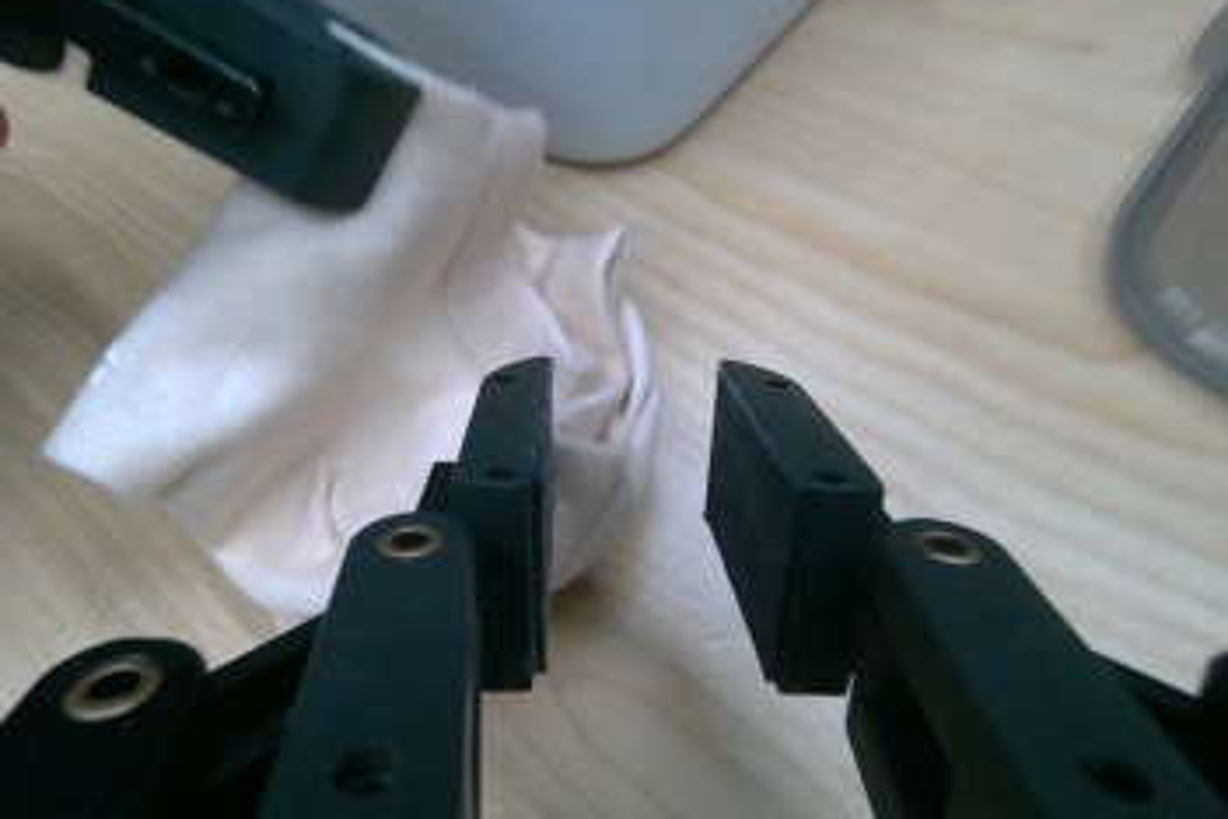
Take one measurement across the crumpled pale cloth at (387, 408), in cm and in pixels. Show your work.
Actual span ≈ 7.3 cm
Opposite edges: (252, 599), (520, 223)
Span in the image = √((520 - 252)² + (599 - 223)²) = 462 px
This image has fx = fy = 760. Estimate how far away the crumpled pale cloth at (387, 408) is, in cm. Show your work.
Depth = focal length · actual span / span in the image = 760 · 7.3 / 462 = 12.0 cm
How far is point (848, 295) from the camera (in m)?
0.168
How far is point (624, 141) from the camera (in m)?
0.186
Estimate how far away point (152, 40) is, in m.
0.096
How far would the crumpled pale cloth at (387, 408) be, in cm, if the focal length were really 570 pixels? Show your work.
Depth = focal length · actual span / span in the image = 570 · 7.3 / 462 = 9.0 cm
